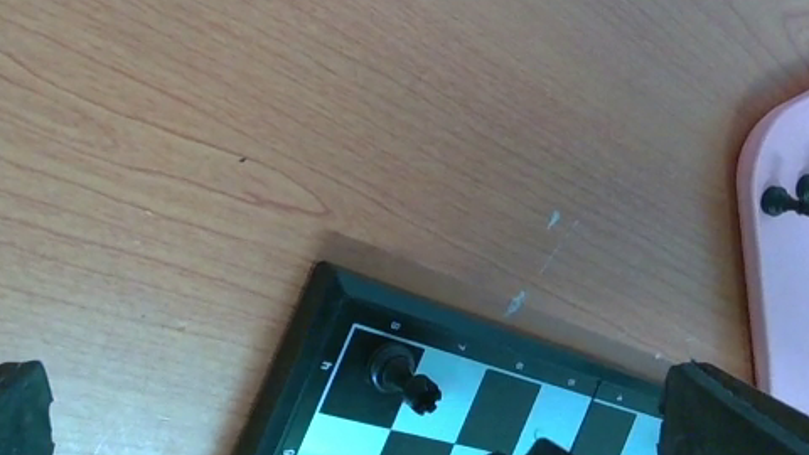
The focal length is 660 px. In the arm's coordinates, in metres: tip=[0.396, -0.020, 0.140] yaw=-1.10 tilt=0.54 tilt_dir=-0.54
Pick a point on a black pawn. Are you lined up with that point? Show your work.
Black pawn: pixel (779, 201)
Going straight down, the gripper lands at: (172, 220)
Offset right in the image ~ 0.298 m
Offset up in the image ~ -0.019 m (measured parallel to the ground, though from here the point appears above the landing spot)
Image right, in the arm's axes = (cos(yaw), sin(yaw)) = (cos(-1.10), sin(-1.10)) = (0.454, -0.891)
Image up, in the arm's axes = (-sin(yaw), cos(yaw)) = (0.891, 0.454)
Move = offset right * image right + offset up * image up = 0.298 * (0.454, -0.891) + (-0.019) * (0.891, 0.454) = (0.118, -0.274) m
New position = tip + move = (0.396, -0.020) + (0.118, -0.274) = (0.514, -0.294) m
Length of the move = sqrt(0.118**2 + (-0.274)**2) = 0.298 m
Lined up (within 0.02 m)? 0.298 >= 0.02, so no
